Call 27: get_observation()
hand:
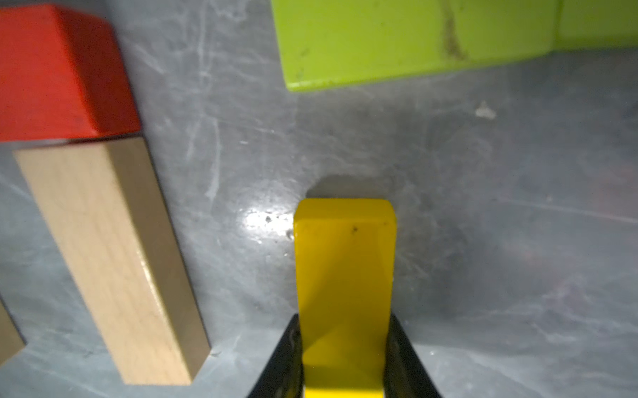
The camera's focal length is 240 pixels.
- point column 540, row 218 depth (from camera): 73 mm.
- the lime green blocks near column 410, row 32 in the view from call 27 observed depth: 50 mm.
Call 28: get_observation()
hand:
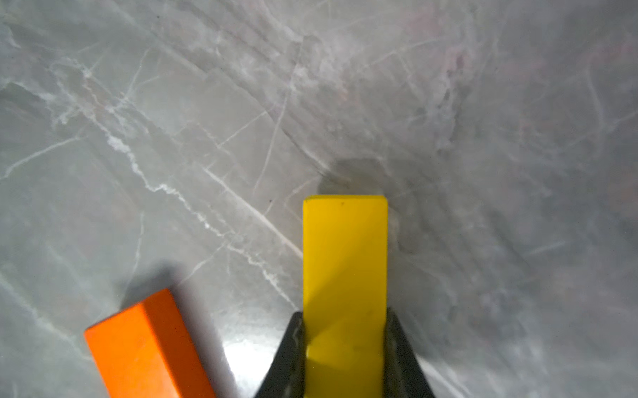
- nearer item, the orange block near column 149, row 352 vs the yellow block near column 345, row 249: The yellow block.
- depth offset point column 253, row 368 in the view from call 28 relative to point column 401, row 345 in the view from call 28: 34 mm.
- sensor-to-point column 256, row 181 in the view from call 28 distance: 107 mm.
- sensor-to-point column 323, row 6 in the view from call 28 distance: 101 mm.
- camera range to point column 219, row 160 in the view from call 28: 109 mm.
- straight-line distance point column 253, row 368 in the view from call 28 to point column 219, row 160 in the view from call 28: 89 mm.
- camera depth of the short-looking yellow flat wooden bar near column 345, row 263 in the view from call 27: 69 mm.
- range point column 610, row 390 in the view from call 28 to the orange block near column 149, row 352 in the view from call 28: 185 mm.
